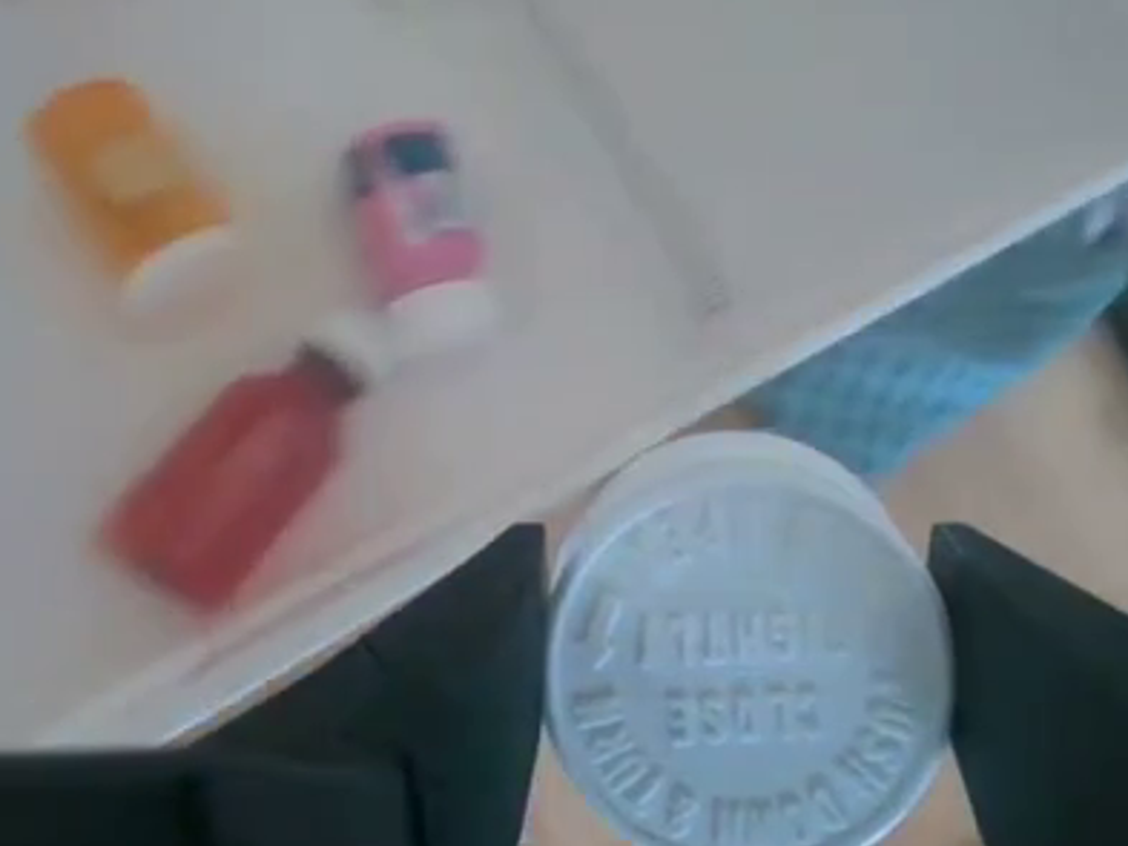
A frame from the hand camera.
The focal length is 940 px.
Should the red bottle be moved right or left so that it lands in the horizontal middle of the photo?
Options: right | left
right
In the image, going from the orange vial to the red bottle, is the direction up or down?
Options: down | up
down
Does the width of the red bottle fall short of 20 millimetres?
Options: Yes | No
No
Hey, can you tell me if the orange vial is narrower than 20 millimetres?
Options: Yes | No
No
